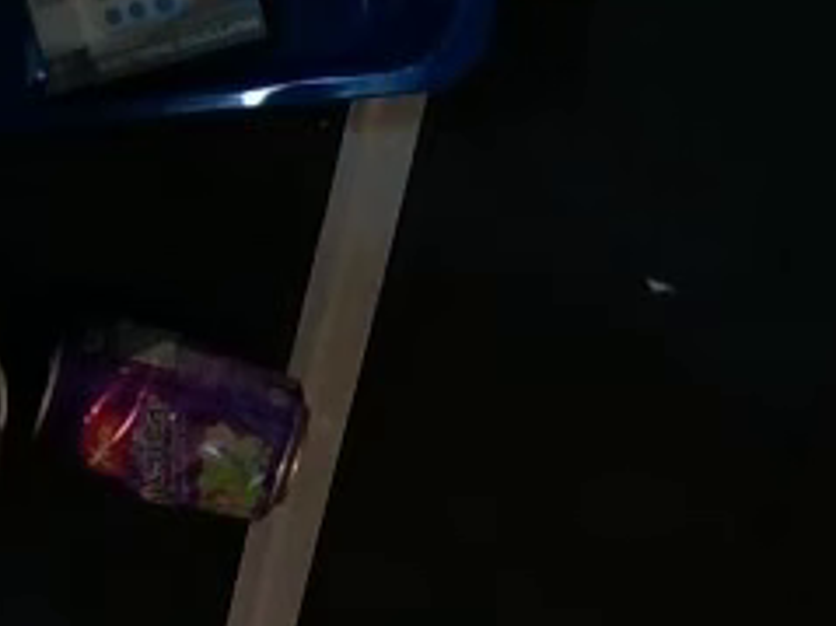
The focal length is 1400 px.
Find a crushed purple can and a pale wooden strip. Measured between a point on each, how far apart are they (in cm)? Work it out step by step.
Crushed purple can: pixel (176, 421), depth ≈ 55.3 cm
Pale wooden strip: pixel (386, 124), depth ≈ 58.3 cm
Offset in the image plane ≈ 15.3 cm
Depth offset = 58.3 - 55.3 = 3.0 cm
Total distance = √(offset in the image plane² + depth offset²) = √(15.3² + 3.0²) = 15.6 cm
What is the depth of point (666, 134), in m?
0.59
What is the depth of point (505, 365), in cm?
61.0
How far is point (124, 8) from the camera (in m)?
0.53
